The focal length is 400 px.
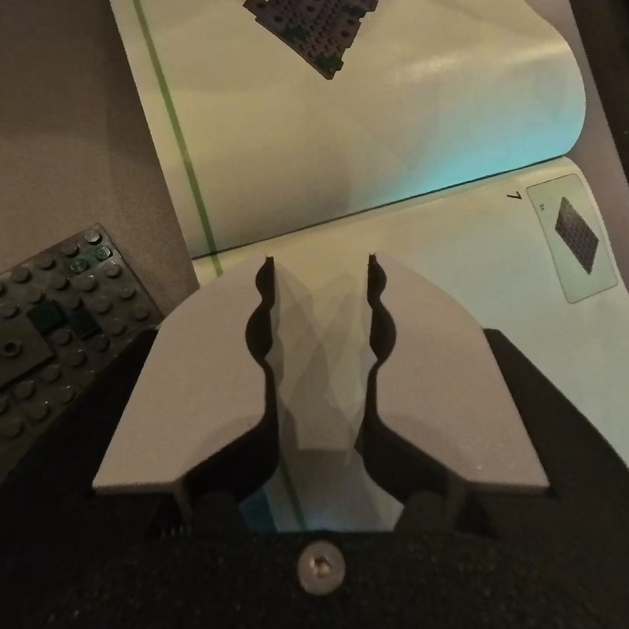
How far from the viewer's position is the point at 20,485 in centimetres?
6.5

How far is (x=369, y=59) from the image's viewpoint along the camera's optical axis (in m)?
0.15

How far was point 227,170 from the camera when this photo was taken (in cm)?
13.4

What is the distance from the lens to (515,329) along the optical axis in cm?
16.7

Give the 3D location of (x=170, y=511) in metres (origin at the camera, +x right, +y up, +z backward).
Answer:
(-0.022, -0.030, -0.065)

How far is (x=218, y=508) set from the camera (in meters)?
0.06

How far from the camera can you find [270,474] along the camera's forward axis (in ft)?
0.26

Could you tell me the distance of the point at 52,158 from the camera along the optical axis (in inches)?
5.46

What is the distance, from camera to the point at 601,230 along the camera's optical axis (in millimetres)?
178

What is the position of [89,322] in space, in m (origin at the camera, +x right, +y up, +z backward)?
(-0.072, -0.002, -0.132)

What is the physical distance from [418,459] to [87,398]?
61mm

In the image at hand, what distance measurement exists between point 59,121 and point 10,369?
87 millimetres

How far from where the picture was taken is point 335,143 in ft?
0.48

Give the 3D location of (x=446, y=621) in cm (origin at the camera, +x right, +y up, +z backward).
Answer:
(1.5, -3.4, -4.7)
